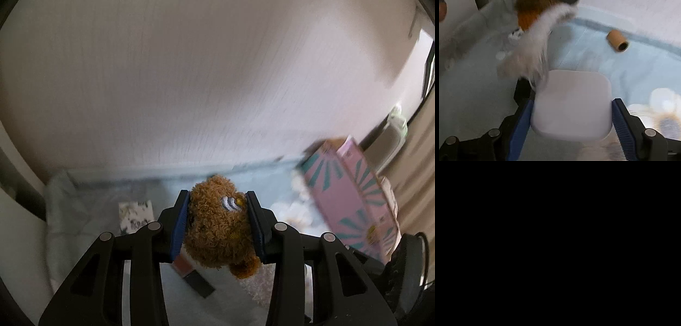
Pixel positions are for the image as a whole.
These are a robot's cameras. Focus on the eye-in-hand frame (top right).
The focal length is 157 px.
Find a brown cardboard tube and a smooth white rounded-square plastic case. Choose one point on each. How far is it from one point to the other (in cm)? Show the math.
Brown cardboard tube: pixel (617, 40), depth ≈ 23.8 cm
Smooth white rounded-square plastic case: pixel (572, 105), depth ≈ 11.6 cm
Offset in the image plane ≈ 9.8 cm
Depth offset = 23.8 - 11.6 = 12.2 cm
Straight-line distance = √(offset in the image plane² + depth offset²) = √(9.8² + 12.2²) = 15.6 cm
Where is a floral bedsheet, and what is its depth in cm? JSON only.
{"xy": [668, 117], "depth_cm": 17.3}
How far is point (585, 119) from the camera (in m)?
0.109
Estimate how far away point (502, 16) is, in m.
0.306
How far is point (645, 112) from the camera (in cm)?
18.2
